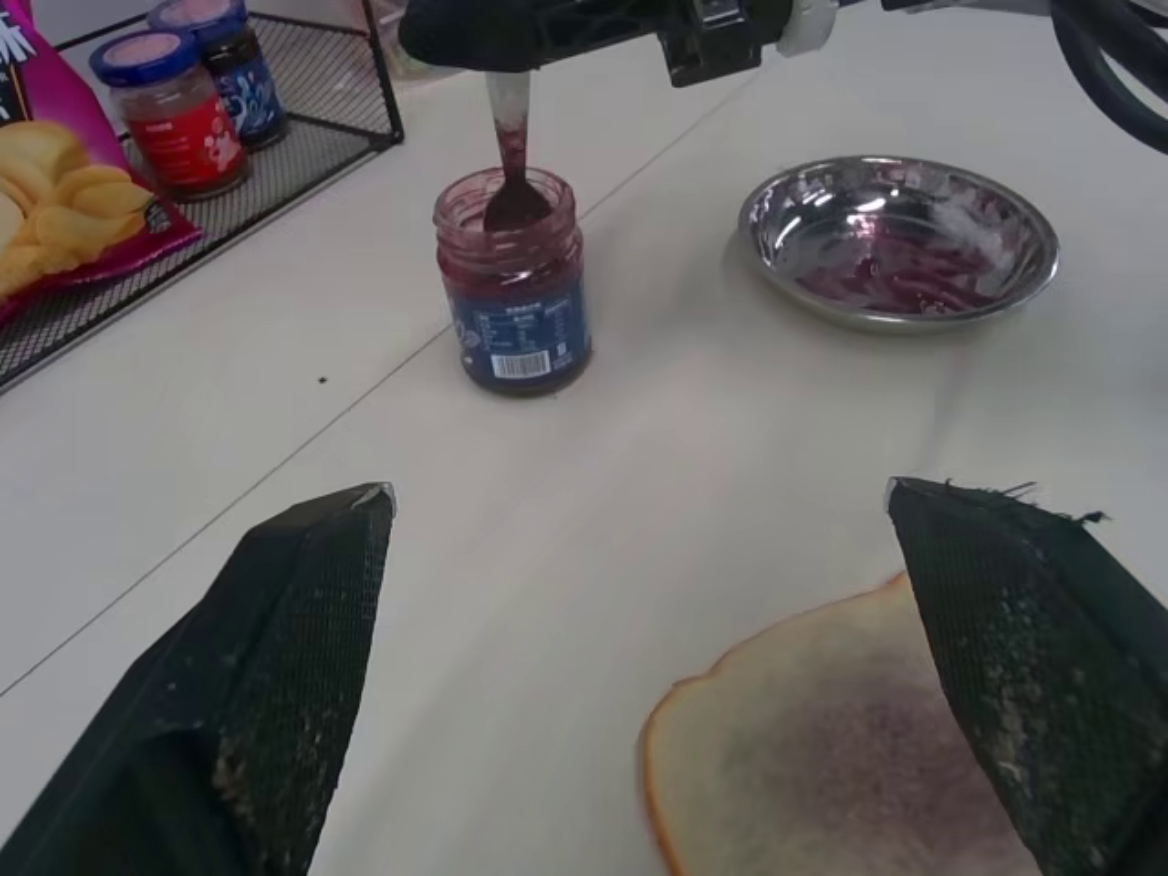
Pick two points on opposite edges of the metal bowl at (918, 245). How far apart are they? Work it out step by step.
Physical size ≈ 13.3 cm
Edges: (747, 245), (1057, 245)
Apparent size = 1057 - 747 = 310 px
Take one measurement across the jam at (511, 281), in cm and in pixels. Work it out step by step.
Physical size ≈ 5.2 cm
Edges: (445, 287), (581, 275)
Apparent size = sqrt((581 - 445)^2 + (287 - 275)^2) = 137 px
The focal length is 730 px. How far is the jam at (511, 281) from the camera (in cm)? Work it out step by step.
Distance = focal length * physical size / apparent size = 730 * 5.2 / 137 = 27.7 cm
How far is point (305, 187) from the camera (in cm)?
43.8
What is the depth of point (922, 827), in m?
0.18
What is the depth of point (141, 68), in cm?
39.2
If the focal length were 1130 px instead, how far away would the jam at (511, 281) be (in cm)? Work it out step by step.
Distance = focal length * physical size / apparent size = 1130 * 5.2 / 137 = 42.9 cm
